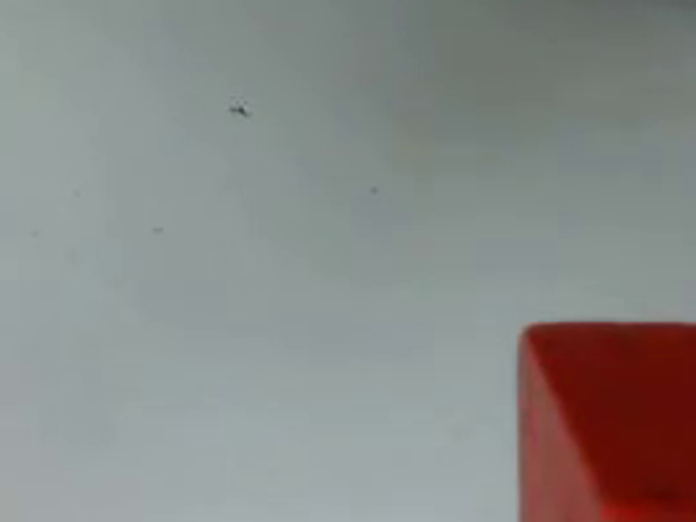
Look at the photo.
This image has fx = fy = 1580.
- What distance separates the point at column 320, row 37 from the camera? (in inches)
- 12.4in
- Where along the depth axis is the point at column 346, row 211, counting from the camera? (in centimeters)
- 31.3cm
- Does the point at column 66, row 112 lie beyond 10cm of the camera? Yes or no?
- yes
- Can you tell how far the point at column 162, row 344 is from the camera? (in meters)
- 0.314m
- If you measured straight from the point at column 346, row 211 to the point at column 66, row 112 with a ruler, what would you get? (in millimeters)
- 60mm
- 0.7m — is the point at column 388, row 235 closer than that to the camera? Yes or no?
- yes
